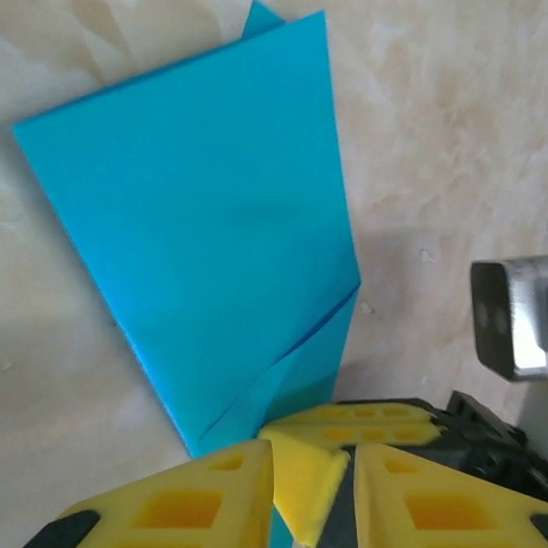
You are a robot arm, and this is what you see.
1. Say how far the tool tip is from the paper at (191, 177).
3.1in.
